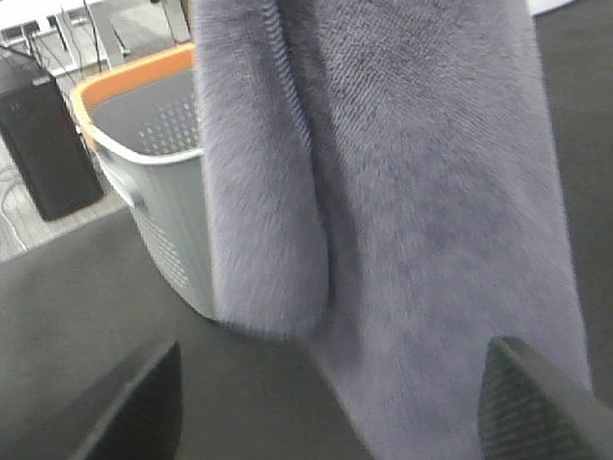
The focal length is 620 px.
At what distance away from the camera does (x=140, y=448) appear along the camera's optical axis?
0.097m

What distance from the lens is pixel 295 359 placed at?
1.832 feet

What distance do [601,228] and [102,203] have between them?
183.5 cm

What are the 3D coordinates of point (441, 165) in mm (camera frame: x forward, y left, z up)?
(146, -32, 15)

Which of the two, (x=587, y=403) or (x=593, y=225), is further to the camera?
(x=593, y=225)

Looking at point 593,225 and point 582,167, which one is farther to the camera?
point 582,167

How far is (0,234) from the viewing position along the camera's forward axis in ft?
7.019

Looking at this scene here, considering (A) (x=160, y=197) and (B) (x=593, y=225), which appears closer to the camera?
(A) (x=160, y=197)

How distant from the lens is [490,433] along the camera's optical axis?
0.374ft

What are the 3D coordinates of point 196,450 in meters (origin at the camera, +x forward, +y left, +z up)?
(0.500, 0.086, -0.173)

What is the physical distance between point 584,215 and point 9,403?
0.594 meters

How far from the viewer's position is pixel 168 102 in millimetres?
691

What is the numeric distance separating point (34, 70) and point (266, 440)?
1865mm

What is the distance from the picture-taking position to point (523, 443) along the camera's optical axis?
3.86 inches

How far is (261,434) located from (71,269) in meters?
0.366

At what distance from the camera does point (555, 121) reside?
82.9 centimetres

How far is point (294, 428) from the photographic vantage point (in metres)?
0.497
